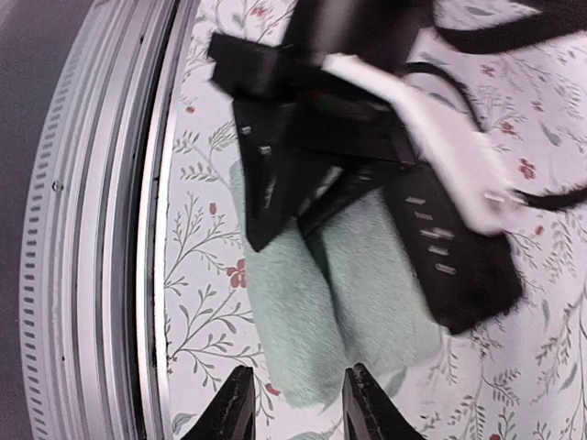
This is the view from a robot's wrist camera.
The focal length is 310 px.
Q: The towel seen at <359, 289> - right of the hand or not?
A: yep
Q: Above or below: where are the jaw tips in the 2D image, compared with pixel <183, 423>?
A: above
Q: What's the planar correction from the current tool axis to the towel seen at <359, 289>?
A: right 3.6 centimeters and down 2.3 centimeters
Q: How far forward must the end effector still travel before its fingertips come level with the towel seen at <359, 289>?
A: ~7.7 centimeters
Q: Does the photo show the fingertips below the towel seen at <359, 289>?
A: yep
